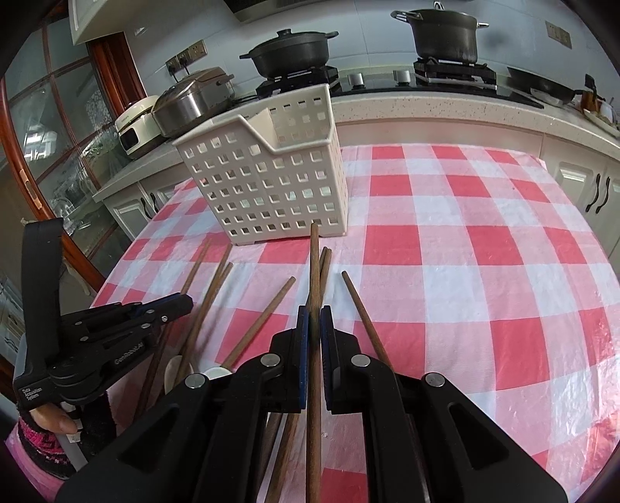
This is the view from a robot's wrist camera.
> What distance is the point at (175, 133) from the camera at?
26.7 inches
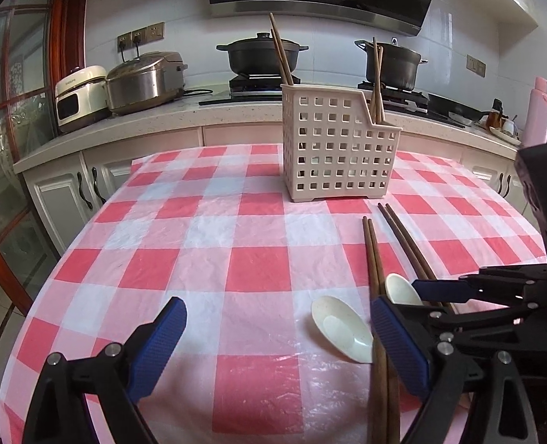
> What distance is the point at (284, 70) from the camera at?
11.2 inches
